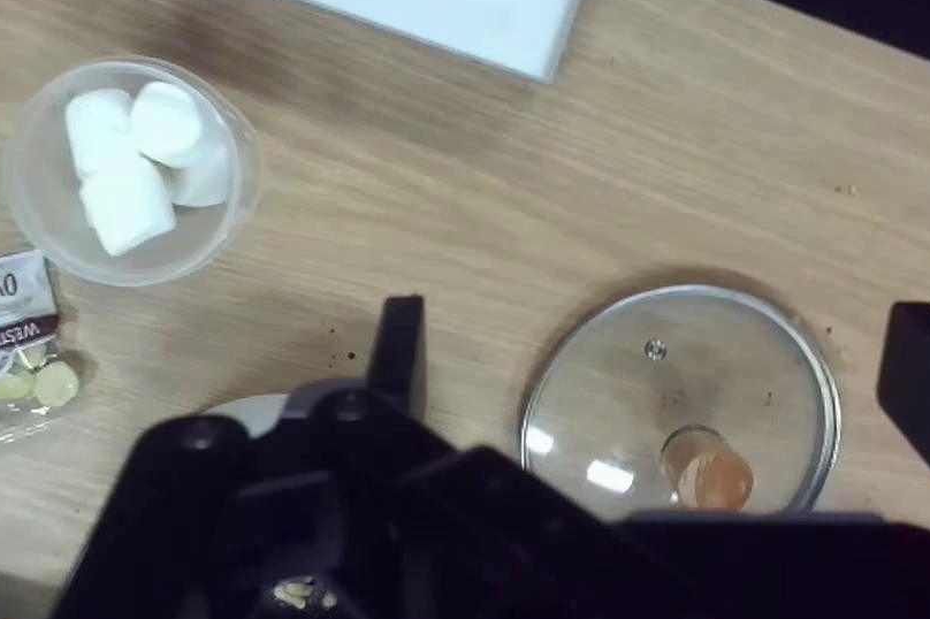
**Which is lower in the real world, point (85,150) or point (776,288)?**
point (776,288)

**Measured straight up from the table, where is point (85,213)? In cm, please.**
about 5.7 cm

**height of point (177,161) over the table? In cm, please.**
about 5.6 cm

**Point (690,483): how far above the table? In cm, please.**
about 5.7 cm

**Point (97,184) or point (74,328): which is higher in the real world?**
point (97,184)

